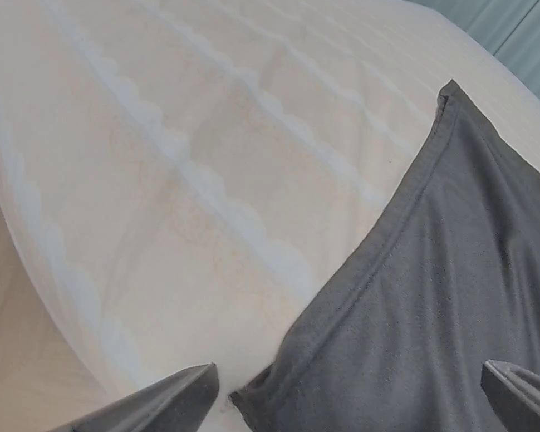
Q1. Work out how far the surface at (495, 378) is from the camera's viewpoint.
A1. 6.5 cm.

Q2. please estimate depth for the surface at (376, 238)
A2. 14.8 cm.

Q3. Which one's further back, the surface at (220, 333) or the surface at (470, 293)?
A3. The surface at (470, 293).

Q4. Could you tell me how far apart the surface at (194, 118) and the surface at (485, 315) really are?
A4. 20.8 cm.

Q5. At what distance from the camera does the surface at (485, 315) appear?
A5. 13.0 cm.

